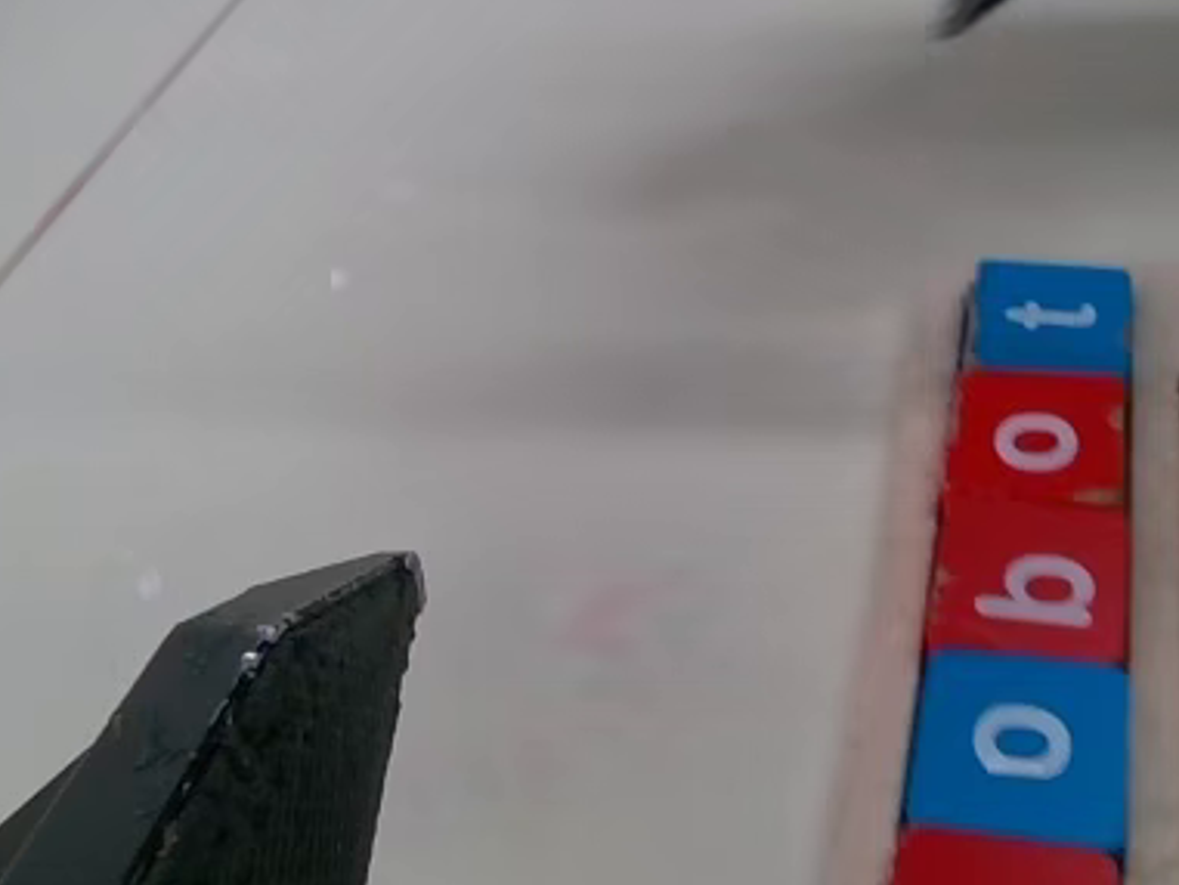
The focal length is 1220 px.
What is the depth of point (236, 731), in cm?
6.8
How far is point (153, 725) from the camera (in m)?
0.067
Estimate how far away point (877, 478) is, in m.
0.229
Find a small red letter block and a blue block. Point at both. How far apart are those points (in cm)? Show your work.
Small red letter block: at (1025, 577), depth ~ 20.4 cm
Blue block: at (1019, 741), depth ~ 18.5 cm
Gap across the image ~ 2.5 cm
Depth gap = 20.4 - 18.5 = 1.9 cm
Total distance = sqrt(gap across the image**2 + depth gap**2) = sqrt(2.5**2 + 1.9**2) = 3.1 cm
